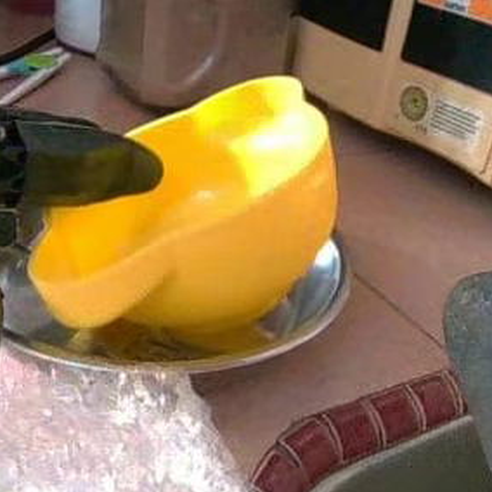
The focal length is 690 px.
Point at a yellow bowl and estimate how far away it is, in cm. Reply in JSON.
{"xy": [196, 255], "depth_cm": 20.2}
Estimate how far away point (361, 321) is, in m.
0.289
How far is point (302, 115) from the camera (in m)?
0.253
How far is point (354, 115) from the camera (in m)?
0.432
